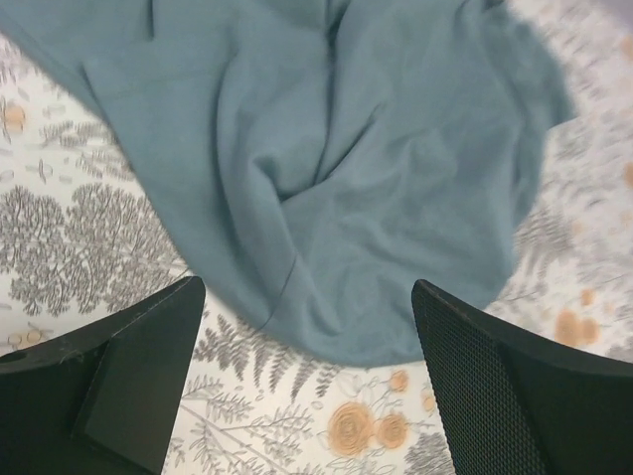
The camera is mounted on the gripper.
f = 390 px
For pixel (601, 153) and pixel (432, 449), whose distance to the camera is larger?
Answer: pixel (601, 153)
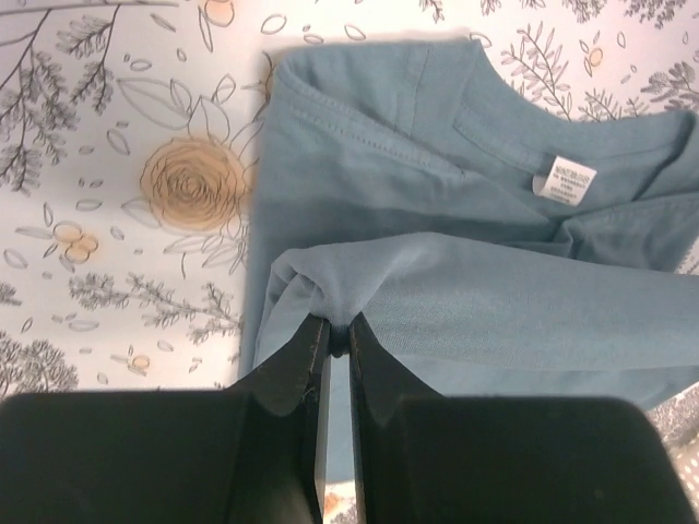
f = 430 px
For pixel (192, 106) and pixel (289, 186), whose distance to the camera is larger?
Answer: pixel (289, 186)
